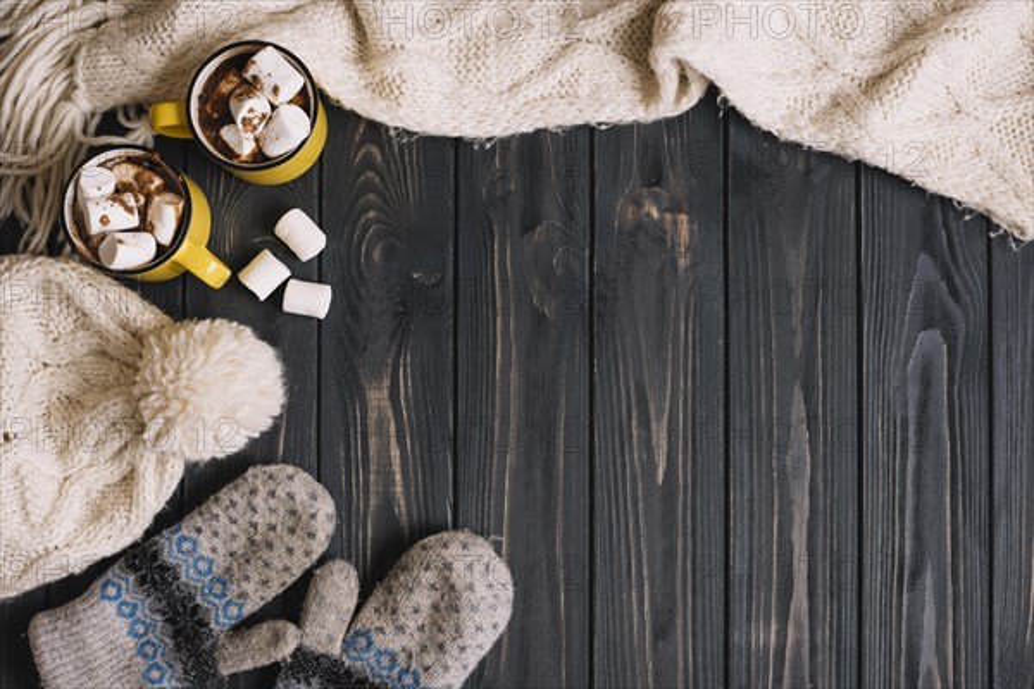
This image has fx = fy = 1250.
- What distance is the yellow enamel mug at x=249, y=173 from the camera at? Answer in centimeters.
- Roughly 80.0 cm.
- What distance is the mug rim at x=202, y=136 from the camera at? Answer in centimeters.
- Roughly 78.2 cm.
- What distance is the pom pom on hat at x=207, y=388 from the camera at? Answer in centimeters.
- Roughly 78.1 cm.
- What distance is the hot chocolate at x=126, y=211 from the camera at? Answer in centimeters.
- Roughly 77.5 cm.
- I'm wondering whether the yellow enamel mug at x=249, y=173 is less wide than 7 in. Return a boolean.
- true
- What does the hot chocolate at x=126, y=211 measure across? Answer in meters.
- My estimate is 0.075 m.
